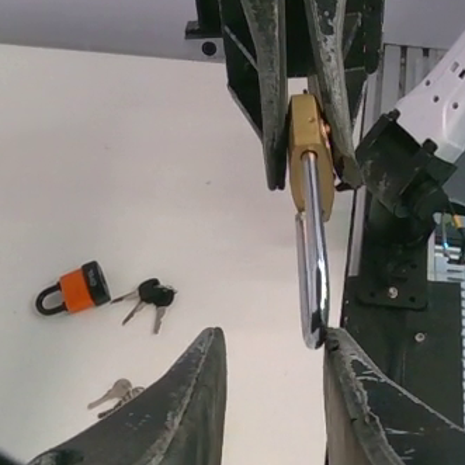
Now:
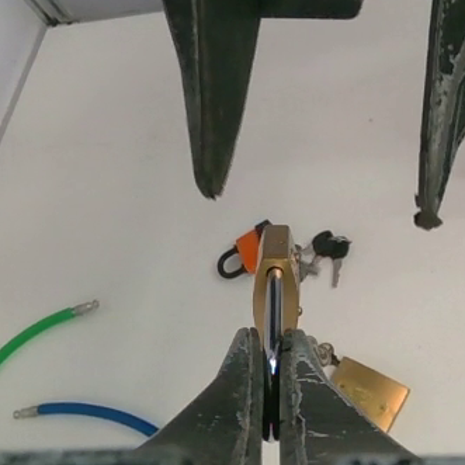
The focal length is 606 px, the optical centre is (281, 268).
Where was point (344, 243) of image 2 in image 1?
[170, 293]
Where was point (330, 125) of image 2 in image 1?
[170, 181]
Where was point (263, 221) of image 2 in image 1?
[91, 261]
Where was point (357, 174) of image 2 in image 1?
[190, 230]
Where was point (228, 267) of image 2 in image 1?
[47, 303]
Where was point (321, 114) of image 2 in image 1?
[162, 169]
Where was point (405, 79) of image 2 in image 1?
[244, 151]
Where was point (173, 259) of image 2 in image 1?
out of view
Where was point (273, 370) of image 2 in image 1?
on the gripper
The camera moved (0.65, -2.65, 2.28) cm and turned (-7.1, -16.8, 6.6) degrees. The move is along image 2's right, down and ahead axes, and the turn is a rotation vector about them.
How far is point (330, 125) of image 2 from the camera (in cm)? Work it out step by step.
Match in image 1: (170, 181)
Lens distortion: small
With the camera's turn undone = (170, 181) rotated by (7.1, 16.8, -6.6) degrees = (335, 107)
Disparity in y = 107 − 125 = -18 px
Pixels from centre = 107 − 268 = -161 px
Depth = (focal length × move down − pixels from centre × move ahead) / disparity = (606 × (-2.65) − (-161) × 2.28) / (-18) = (-1605.9 − (-367.08)) / (-18) = -1238.82 / (-18) = 68.8 cm
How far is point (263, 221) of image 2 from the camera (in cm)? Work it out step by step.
Match in image 1: (91, 261)
Lens distortion: small
With the camera's turn undone = (91, 261) rotated by (7.1, 16.8, -6.6) degrees = (270, 198)
Disparity in y = 198 − 221 = -23 px
Pixels from centre = 198 − 268 = -70 px
Depth = (focal length × move down − pixels from centre × move ahead) / disparity = (606 × (-2.65) − (-70) × 2.28) / (-23) = (-1605.9 − (-159.6)) / (-23) = -1446.3 / (-23) = 62.9 cm
